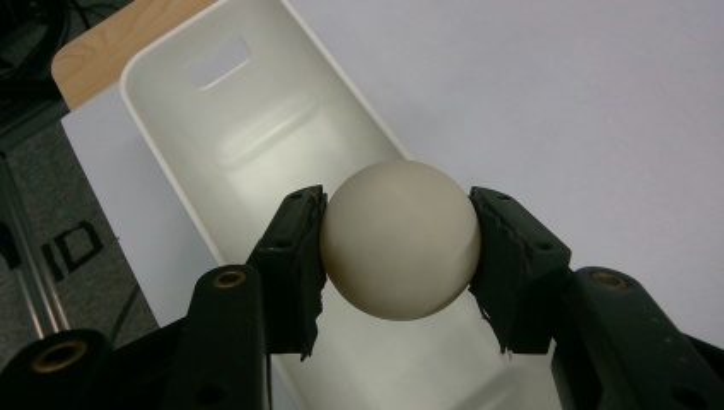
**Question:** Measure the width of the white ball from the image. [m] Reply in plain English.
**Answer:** Side to side, the width of the white ball is about 0.037 m.

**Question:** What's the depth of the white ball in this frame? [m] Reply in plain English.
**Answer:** The camera sees the white ball at a depth of 0.078 m.

